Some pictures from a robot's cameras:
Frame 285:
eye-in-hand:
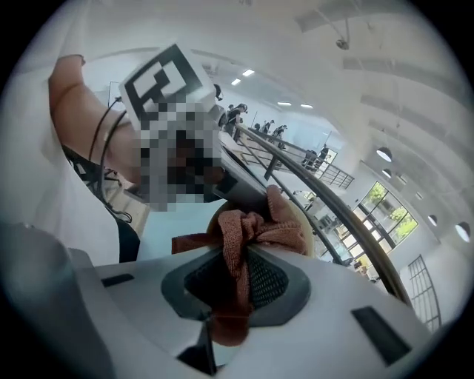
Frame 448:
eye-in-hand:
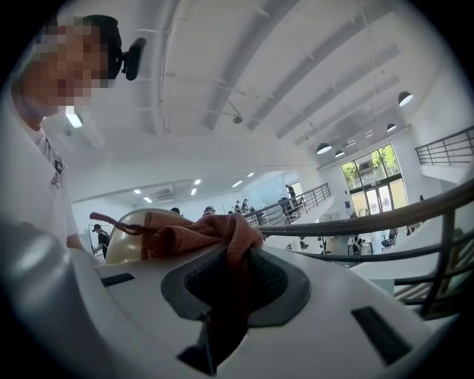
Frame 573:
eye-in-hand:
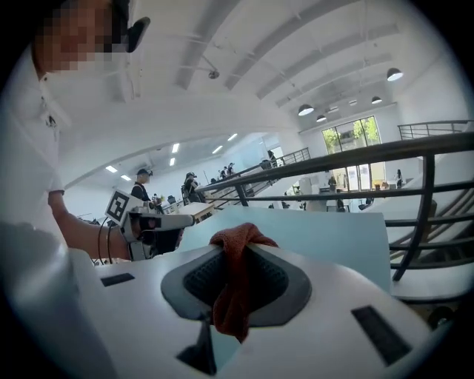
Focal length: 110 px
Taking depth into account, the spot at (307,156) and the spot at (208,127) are six hundred fifty centimetres apart.
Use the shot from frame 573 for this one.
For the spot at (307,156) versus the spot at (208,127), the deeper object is the spot at (307,156).
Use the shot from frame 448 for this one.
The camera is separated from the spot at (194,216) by six hundred ten centimetres.
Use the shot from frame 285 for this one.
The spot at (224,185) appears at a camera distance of ten centimetres.
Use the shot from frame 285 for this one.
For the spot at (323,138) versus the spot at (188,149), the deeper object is the spot at (323,138).
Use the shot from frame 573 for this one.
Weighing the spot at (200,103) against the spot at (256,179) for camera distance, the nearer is the spot at (256,179).
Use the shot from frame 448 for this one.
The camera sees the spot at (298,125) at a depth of three hundred eighty-one centimetres.
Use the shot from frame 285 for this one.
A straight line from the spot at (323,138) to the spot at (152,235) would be six hundred twenty-five centimetres long.
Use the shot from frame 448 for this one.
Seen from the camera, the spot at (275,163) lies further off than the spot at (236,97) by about one hundred seventy-one centimetres.
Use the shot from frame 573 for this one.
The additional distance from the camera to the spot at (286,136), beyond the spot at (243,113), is one hundred seventy-six centimetres.
